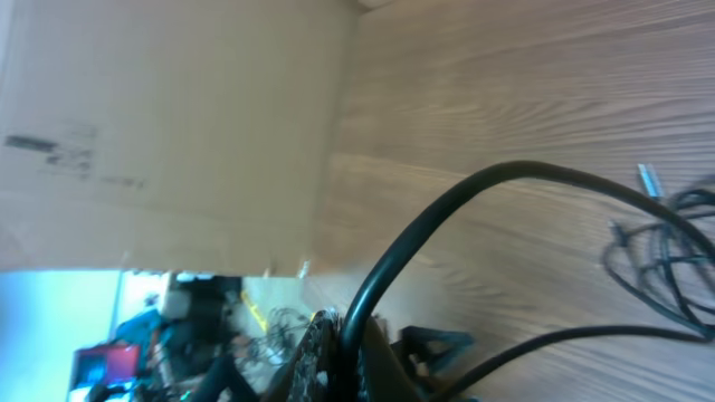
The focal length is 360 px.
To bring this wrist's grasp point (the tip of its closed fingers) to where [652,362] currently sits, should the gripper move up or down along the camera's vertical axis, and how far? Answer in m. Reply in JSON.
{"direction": "down", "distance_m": 0.140}

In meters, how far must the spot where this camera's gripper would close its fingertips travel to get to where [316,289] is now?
0.889

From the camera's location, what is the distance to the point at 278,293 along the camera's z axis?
2.975 meters

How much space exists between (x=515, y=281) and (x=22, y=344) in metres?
4.163

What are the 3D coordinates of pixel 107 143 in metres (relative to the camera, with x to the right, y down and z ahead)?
(-0.500, -0.113, 0.730)

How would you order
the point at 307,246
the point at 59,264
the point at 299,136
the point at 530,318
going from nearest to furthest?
the point at 530,318
the point at 59,264
the point at 299,136
the point at 307,246

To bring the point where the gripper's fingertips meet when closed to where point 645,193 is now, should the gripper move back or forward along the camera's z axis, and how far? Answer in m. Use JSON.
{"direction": "forward", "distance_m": 0.316}

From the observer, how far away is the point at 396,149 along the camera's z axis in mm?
774

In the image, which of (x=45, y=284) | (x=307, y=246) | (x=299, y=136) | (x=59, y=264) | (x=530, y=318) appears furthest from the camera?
(x=45, y=284)

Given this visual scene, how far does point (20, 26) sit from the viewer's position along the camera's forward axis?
63.2 cm

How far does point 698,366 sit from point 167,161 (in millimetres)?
905

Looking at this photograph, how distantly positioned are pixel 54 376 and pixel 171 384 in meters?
2.026

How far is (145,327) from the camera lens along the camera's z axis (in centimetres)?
334.3

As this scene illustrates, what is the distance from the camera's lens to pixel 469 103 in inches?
24.89

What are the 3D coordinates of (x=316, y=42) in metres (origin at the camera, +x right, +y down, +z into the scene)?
(-0.097, -0.401, 0.929)

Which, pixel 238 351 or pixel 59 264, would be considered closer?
pixel 59 264

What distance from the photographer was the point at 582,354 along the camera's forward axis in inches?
17.29

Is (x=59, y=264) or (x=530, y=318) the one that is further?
(x=59, y=264)

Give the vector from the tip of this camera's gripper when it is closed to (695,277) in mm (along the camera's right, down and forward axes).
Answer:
(349, 45, 273)

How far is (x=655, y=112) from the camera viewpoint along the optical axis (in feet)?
1.356

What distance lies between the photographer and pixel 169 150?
0.793 m

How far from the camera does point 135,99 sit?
742 mm

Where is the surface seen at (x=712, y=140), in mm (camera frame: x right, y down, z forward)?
(370, -61, 372)

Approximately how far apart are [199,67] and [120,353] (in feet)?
7.535

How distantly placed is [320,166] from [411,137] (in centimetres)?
34.1

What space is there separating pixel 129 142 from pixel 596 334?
0.869 metres

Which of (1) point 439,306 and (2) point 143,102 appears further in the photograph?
(2) point 143,102
